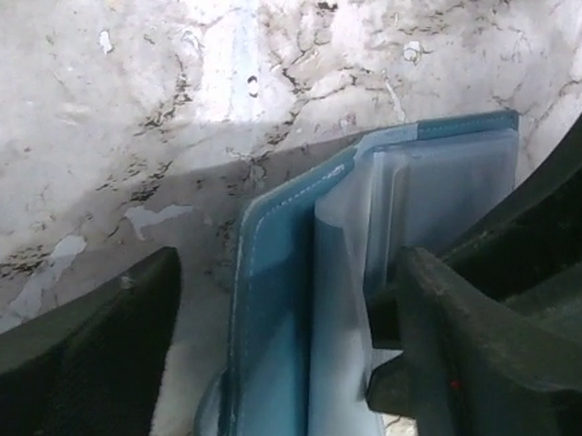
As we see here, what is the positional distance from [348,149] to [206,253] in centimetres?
5.1

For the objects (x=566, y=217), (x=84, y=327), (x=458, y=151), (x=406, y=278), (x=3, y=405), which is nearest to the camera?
(x=3, y=405)

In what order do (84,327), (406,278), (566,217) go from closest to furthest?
(84,327)
(406,278)
(566,217)

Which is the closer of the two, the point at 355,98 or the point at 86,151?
the point at 86,151

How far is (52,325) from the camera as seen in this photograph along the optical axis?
0.094 m

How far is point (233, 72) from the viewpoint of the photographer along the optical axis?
0.491 feet

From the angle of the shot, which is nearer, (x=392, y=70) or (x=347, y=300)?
(x=347, y=300)

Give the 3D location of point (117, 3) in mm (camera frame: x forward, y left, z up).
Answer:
(127, 38, 48)

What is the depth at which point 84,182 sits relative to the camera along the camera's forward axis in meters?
0.136

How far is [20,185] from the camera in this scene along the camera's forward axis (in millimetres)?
129

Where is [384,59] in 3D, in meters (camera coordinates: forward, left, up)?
(0.179, -0.029, 0.050)

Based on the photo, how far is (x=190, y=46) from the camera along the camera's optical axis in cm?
14.1

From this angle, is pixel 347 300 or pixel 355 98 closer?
pixel 347 300

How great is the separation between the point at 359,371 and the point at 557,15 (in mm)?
166

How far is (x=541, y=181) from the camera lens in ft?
0.570

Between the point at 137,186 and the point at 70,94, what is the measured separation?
2.8 centimetres

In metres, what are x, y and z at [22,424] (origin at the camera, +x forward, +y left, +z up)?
(0.069, 0.031, -0.024)

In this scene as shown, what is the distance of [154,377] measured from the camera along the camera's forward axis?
12.5 centimetres

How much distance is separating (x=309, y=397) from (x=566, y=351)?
3.93 inches

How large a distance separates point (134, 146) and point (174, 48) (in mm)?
25

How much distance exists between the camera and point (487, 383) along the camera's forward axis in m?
0.075

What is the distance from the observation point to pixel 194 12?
0.454 ft
